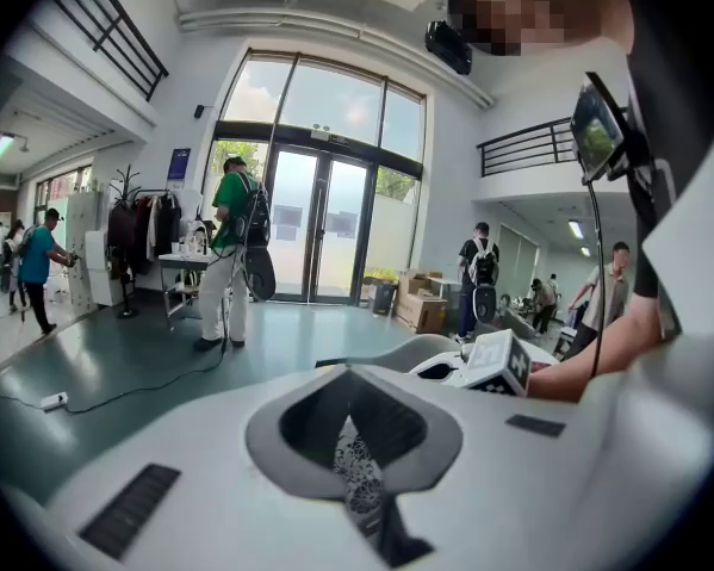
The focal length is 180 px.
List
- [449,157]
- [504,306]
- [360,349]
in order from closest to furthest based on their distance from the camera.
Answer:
1. [360,349]
2. [449,157]
3. [504,306]

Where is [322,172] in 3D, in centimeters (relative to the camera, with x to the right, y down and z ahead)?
(-51.0, -169.7, 239.2)

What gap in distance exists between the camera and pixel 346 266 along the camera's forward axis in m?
2.899

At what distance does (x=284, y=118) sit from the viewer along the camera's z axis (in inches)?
78.11

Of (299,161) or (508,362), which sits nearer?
(508,362)

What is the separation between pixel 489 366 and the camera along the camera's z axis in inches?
7.03

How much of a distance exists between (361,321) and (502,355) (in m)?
2.365

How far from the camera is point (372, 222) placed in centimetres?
283.3

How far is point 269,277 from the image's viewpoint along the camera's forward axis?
1.445 meters

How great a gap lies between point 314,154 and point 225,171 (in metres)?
1.559

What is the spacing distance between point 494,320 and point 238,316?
5.121m

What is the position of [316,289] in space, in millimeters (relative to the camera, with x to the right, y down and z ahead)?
(-642, 59, 2819)

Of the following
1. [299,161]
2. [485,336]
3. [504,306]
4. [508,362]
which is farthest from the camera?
[504,306]

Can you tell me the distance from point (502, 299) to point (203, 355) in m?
6.090

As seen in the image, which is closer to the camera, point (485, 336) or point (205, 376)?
point (485, 336)

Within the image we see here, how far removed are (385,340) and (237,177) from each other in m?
2.151

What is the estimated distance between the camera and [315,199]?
247.0 cm

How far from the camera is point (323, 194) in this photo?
2488 millimetres

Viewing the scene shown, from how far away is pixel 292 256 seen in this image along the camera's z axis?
258.7cm

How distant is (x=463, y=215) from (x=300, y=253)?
3.034m

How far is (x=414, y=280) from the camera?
8.659 feet

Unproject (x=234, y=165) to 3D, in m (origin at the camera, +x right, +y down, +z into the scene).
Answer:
(-1.005, -0.986, 1.126)
